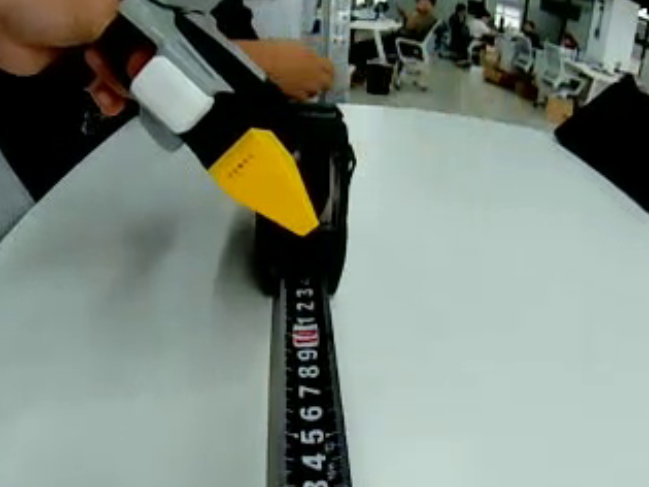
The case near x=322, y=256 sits 8 inches from the camera.
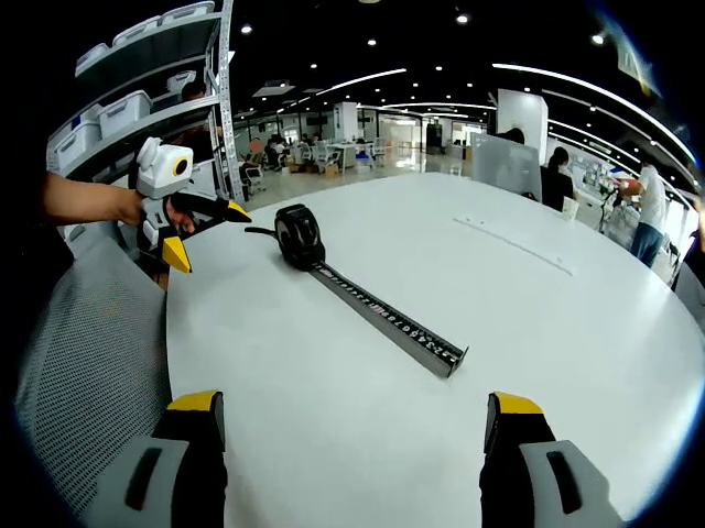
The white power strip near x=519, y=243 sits 14 inches from the camera.
